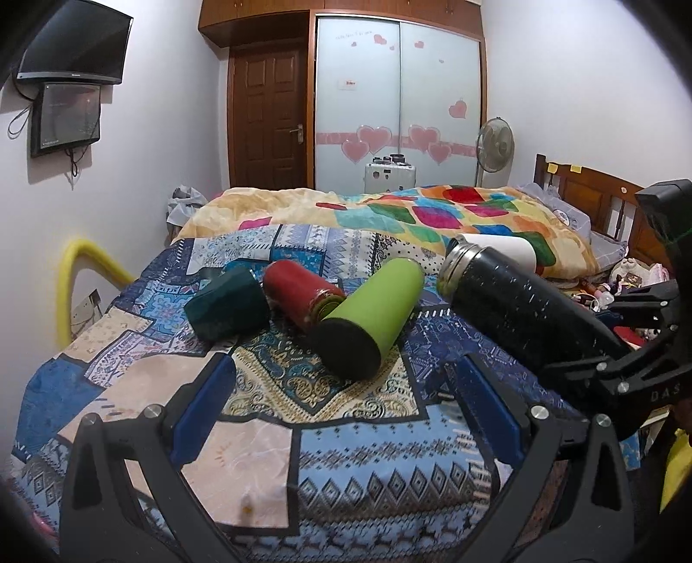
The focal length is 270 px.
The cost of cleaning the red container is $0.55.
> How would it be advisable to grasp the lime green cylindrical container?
Firmly around its middle.
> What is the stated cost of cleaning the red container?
The stated cost of cleaning the red container is $0.55.
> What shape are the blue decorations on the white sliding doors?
They are pink hearts, not blue.
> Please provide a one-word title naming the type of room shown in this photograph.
Bedroom
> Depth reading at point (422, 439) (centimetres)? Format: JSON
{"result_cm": 16.4}
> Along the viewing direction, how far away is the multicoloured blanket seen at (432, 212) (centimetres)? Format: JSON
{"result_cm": 84.3}
